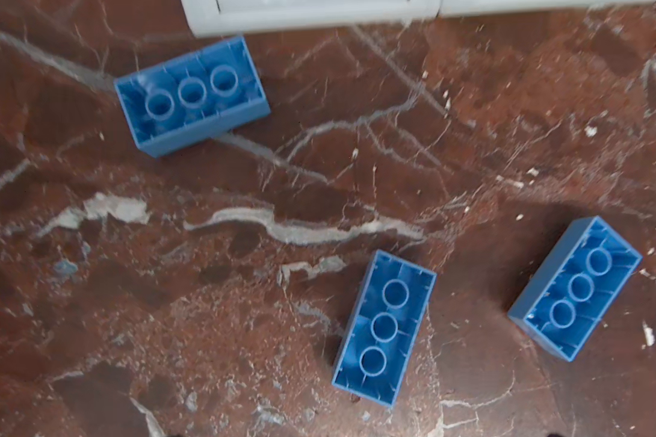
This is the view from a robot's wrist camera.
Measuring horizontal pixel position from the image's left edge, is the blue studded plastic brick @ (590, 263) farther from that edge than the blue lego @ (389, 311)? yes
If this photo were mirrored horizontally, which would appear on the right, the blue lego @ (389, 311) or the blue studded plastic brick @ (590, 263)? the blue lego
